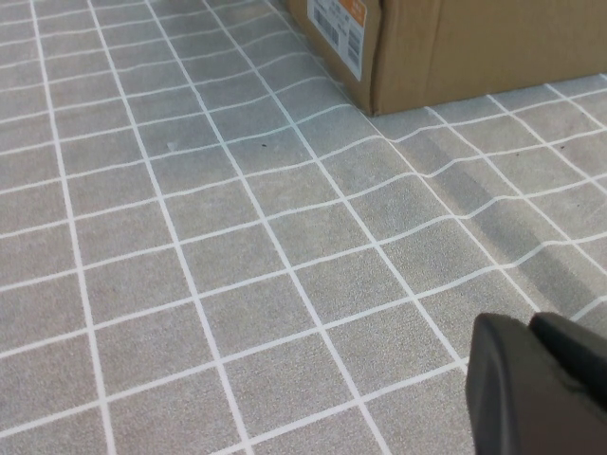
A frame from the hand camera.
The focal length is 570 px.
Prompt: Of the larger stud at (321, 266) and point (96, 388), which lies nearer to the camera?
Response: No larger stud in view, so I can't say.

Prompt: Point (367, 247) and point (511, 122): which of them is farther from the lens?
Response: Of the pair point (367, 247) and point (511, 122), the one farther out is point (511, 122).

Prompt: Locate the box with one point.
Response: (446, 48)

